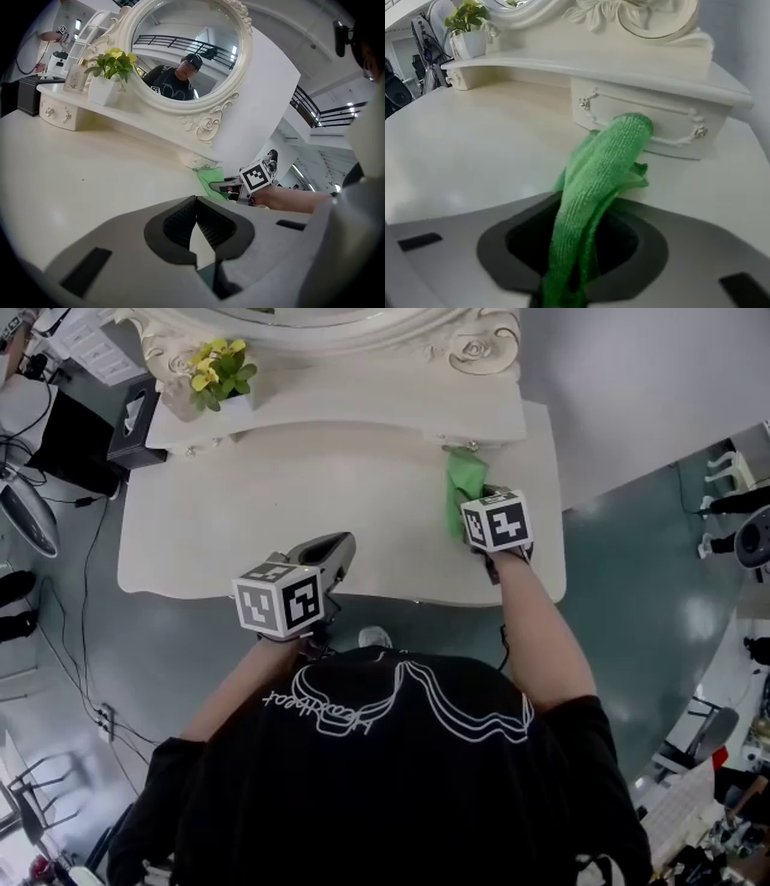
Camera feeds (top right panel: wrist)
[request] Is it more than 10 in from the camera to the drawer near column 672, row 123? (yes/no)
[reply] no
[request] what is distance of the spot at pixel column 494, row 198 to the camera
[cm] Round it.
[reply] Maybe 13 cm.
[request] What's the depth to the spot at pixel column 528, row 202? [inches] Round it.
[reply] The depth is 4 in.
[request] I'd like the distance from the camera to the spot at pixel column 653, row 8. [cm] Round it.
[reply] 12 cm from the camera.
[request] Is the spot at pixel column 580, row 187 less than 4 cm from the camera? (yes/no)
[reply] no
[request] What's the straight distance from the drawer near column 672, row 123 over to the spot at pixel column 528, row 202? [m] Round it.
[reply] That's roughly 0.13 m.
